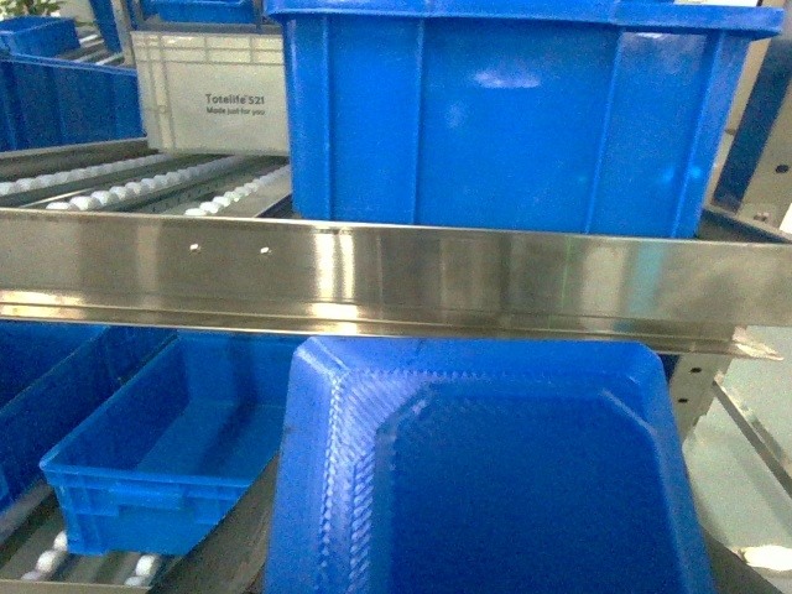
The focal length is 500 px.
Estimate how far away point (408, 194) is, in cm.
38.5
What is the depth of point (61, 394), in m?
0.924
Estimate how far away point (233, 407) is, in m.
1.077
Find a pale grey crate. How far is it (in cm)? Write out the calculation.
Location: (210, 92)
Opposite edges: (209, 32), (209, 151)
Size in pixels = 151 - 32 = 119 px
Physical size: about 21.8 cm
Distance = focal length * physical size / size in pixels = 500 * 21.8 / 119 = 91.6 cm
